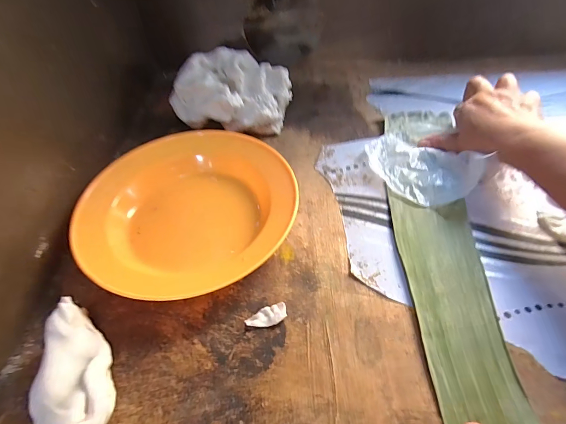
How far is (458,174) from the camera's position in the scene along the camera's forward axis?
14.80 inches

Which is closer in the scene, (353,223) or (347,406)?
(347,406)

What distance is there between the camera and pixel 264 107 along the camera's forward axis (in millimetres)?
440

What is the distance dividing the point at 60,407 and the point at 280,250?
20.8 cm

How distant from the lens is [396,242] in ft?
1.129

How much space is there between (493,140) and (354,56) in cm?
29.4

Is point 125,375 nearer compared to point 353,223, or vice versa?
point 125,375

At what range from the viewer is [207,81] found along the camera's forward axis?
43.9 centimetres

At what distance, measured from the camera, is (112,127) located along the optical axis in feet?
1.488

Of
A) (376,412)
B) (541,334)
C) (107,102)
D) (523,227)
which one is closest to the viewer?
(376,412)

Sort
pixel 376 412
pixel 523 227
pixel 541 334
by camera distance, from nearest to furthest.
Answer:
pixel 376 412 → pixel 541 334 → pixel 523 227

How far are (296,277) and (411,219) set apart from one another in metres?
0.133

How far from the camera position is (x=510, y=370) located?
0.864 feet

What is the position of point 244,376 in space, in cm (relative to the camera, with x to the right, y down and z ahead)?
(-3.0, 12.8, 27.5)

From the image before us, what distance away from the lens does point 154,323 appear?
31.3 cm

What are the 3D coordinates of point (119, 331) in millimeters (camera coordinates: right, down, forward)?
(-143, 104, 310)

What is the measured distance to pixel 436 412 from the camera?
0.818 feet

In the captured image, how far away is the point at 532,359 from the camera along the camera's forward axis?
0.267 m

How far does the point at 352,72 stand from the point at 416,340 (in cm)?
41.5

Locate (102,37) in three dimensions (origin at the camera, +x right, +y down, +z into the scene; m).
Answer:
(-0.223, -0.216, 0.439)

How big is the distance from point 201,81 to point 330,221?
237 mm

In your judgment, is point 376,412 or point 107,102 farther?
point 107,102

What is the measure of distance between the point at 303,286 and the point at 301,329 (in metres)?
0.042
